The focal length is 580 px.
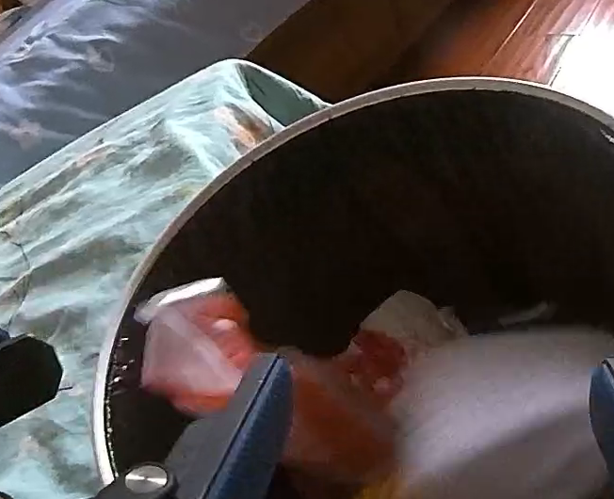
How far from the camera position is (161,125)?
39.8 cm

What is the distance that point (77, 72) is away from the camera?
2.421 ft

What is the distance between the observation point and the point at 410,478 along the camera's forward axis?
18.5 cm

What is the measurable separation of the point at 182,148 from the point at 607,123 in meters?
0.263

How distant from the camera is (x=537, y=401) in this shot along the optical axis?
0.168 m

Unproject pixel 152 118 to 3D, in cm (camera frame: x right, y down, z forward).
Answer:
(-12.4, -9.9, 43.8)

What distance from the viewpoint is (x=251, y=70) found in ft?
1.548

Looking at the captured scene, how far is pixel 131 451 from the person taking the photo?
18.4 cm

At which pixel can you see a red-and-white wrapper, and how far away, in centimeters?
[207,351], 18.6 centimeters

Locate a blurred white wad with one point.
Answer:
[499, 417]

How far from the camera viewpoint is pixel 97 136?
486 millimetres

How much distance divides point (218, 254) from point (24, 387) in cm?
11.8

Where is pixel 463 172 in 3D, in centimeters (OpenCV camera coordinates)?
(6.4, -3.2, 23.2)

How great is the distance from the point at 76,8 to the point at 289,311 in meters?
0.737

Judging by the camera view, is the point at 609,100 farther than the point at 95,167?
Yes

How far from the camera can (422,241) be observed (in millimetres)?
254

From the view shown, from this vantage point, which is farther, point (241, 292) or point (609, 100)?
point (609, 100)

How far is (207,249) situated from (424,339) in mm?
99

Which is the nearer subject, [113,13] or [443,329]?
[443,329]
